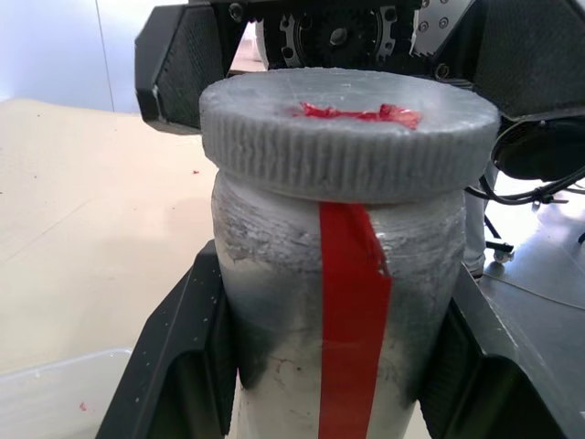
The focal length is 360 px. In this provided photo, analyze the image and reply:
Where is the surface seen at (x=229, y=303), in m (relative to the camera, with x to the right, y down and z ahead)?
(-0.012, 0.015, 0.067)

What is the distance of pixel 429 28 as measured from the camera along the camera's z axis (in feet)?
0.390

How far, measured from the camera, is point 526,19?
0.077 metres

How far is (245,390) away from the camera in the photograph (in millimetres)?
77

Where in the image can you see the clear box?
[55,401]

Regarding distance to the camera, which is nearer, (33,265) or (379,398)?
(379,398)

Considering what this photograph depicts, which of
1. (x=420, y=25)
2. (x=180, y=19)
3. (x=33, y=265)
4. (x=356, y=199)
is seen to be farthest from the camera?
(x=33, y=265)

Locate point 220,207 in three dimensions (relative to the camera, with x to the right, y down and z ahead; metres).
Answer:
(-0.012, -0.002, 0.061)

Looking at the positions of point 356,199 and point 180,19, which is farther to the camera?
point 180,19

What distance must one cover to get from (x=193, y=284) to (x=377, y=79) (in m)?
0.056

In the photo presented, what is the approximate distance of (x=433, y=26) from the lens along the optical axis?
0.117 meters

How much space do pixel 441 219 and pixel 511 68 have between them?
5.3 cm

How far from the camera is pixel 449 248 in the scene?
59 mm

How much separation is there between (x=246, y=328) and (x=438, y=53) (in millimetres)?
108

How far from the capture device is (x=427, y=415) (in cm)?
7.0

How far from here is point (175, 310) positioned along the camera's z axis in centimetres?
6.5

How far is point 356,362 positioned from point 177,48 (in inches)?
2.80

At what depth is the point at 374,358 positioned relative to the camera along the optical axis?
0.198 ft
